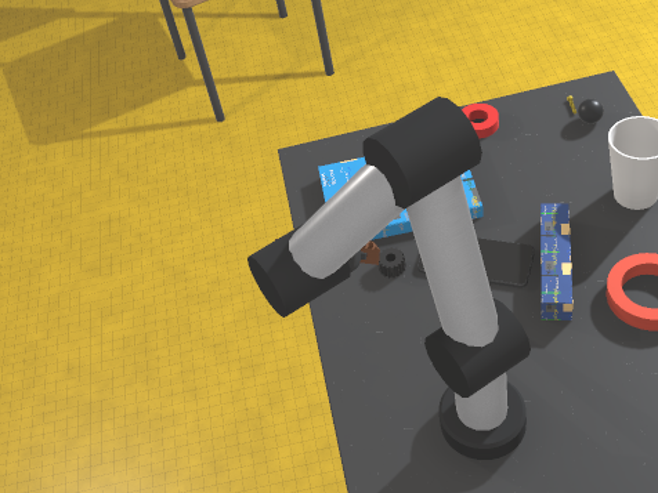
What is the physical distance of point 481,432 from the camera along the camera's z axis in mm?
1213

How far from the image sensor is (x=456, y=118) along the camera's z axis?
3.136 feet

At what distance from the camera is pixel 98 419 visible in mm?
2380

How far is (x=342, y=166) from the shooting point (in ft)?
5.14

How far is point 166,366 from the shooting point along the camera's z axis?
2453 millimetres

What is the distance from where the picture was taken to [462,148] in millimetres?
955

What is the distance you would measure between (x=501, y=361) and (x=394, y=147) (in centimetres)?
30.5

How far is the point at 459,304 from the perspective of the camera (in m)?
1.06

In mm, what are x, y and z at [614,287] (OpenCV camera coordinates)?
(378, 54, 1336)

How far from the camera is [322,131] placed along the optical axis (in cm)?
293.3

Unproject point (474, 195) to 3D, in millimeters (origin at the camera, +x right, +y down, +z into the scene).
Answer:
(217, -77, 1482)

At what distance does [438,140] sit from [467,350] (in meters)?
0.27

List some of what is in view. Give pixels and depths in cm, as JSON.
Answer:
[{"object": "gear", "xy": [391, 263], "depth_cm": 142.2}, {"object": "cup", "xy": [639, 173], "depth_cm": 138.1}, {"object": "box", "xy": [556, 263], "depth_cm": 135.9}]

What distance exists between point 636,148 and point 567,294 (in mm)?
273

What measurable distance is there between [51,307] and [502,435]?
5.644 feet
